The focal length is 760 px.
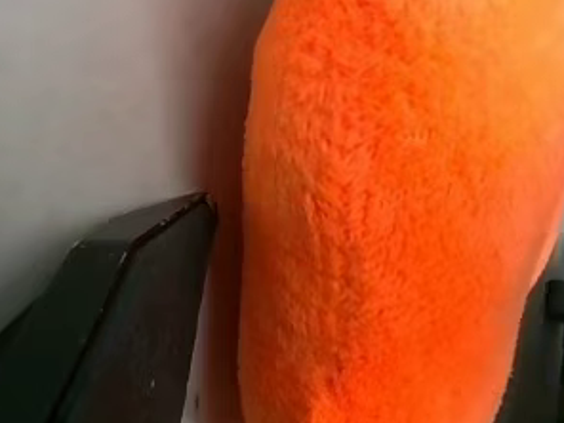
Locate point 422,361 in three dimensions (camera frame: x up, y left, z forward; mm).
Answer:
(-19, -18, 96)

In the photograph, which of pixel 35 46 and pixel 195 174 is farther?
pixel 195 174

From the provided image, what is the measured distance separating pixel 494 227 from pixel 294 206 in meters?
0.026

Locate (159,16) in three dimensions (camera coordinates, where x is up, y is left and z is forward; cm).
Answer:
(2.6, 1.6, 10.2)

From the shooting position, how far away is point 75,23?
0.092 m

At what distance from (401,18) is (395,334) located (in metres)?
0.038

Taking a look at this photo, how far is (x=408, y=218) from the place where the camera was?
0.290 feet

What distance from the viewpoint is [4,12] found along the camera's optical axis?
0.084m

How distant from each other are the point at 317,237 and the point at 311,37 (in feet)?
0.079

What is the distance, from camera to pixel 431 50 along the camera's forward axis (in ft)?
0.290

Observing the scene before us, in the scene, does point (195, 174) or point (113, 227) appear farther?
point (195, 174)

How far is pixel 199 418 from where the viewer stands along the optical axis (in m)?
0.115

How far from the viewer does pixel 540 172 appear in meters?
0.098

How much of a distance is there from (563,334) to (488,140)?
0.240 metres

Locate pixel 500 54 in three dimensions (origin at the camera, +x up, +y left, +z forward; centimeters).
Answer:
(2.0, -2.7, 9.2)

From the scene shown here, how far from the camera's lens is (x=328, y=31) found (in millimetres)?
89

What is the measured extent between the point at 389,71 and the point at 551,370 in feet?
0.794

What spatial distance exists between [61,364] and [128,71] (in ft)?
0.146

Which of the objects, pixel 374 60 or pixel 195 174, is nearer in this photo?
pixel 374 60

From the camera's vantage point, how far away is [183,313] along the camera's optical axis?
0.094 metres

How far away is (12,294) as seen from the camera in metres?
0.088
